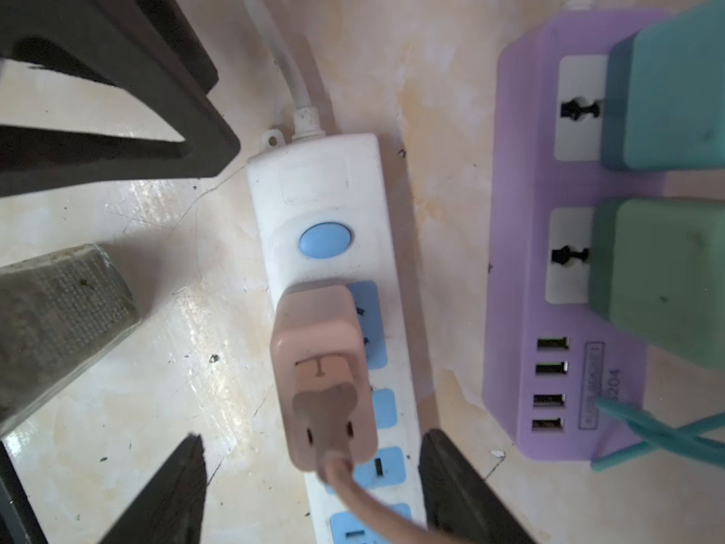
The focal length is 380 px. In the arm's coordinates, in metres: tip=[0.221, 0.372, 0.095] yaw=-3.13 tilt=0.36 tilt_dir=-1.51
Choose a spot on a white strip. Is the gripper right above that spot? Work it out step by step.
White strip: at (317, 179)
Going straight down, the gripper lands at: (312, 331)
Error right in the picture ≈ 0.003 m
Error up in the picture ≈ 0.065 m
Picture right, in the arm's axes = (cos(yaw), sin(yaw)) = (cos(-3.13), sin(-3.13)) = (-1.000, -0.012)
Picture up, in the arm's axes = (-sin(yaw), cos(yaw)) = (0.012, -1.000)
Move = error right · picture right + error up · picture up = 0.003 · (-1.000, -0.012) + 0.065 · (0.012, -1.000) = (-0.002, -0.065) m
Target = tip + move = (0.221, 0.372) + (-0.002, -0.065) = (0.219, 0.307) m
Length of the move = √((-0.002)² + (-0.065)²) = 0.065 m
Lined up (within 0.02 m)? 0.065 ≥ 0.02, so no
